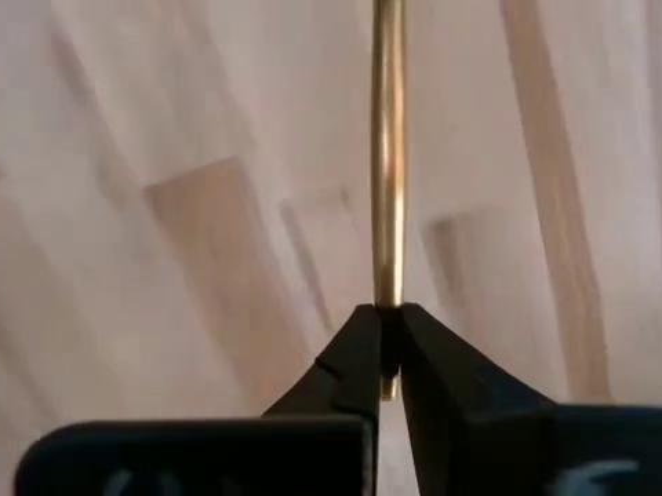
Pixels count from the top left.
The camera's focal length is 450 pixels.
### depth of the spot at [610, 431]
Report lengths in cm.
Roughly 3.4cm from the viewpoint.

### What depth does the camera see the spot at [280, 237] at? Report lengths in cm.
Maybe 16.9cm.

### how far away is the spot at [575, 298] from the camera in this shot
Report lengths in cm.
Approximately 17.6cm.

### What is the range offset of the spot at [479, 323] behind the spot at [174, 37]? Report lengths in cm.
3.4cm.

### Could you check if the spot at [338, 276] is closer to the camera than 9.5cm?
No.

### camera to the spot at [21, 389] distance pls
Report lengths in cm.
Somewhere near 19.2cm.

